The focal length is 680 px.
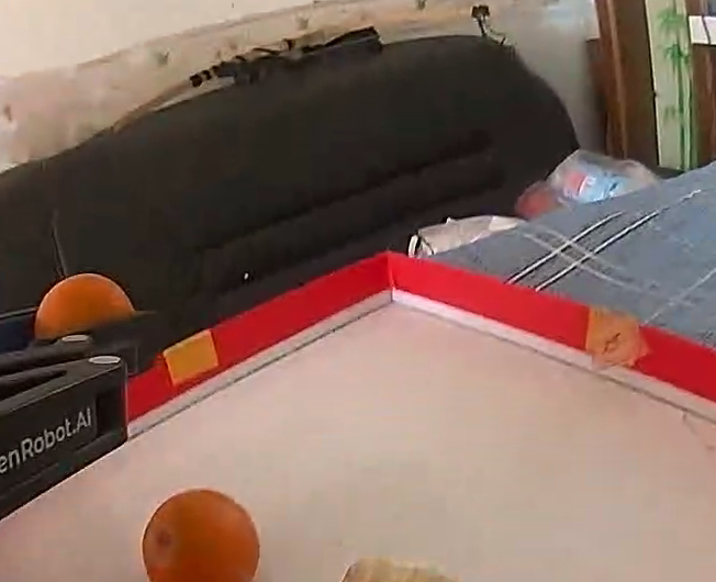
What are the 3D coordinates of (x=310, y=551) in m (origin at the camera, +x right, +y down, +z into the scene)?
(-0.016, 0.082, 0.203)

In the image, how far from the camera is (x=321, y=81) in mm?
1147

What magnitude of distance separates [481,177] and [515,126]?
15.0 cm

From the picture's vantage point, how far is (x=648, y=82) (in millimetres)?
1489

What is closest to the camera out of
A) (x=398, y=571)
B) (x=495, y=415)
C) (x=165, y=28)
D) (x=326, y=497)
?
(x=398, y=571)

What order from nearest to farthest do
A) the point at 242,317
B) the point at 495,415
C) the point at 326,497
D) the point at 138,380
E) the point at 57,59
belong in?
the point at 326,497
the point at 495,415
the point at 138,380
the point at 242,317
the point at 57,59

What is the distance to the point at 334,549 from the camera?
0.203 metres

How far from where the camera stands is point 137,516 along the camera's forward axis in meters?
0.231

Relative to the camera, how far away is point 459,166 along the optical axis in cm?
121.4

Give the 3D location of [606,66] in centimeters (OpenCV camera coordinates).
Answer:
(56.9, -56.0, 147.7)

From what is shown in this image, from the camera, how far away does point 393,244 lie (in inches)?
43.98

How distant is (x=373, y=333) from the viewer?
33.9 centimetres

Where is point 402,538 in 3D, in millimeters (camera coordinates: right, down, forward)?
(14, 78, 204)

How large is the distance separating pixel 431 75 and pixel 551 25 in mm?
602

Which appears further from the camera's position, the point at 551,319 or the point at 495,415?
the point at 551,319

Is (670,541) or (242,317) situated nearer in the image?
(670,541)

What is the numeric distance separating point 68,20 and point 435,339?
3.443 ft

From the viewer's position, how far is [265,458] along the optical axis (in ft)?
0.832

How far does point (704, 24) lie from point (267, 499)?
1.296 m

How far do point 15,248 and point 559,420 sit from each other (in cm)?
85.5

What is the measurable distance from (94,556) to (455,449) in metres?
0.138

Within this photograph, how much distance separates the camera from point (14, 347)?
0.190 meters

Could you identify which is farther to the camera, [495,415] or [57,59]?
[57,59]
